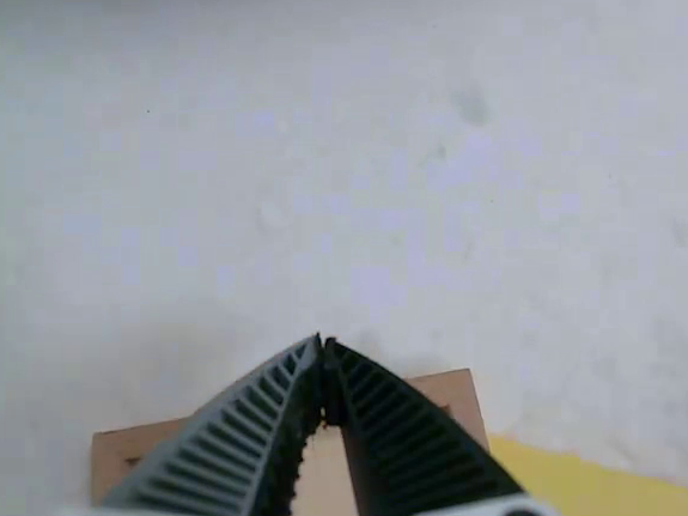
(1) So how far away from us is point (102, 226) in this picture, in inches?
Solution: Around 8.3 inches.
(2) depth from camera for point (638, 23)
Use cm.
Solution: Looks like 22.6 centimeters.
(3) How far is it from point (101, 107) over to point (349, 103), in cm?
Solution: My estimate is 10.4 centimeters.
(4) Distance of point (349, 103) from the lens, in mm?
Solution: Looks like 222 millimeters.
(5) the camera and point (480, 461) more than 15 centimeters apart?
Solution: no
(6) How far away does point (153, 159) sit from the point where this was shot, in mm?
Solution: Around 218 millimeters.
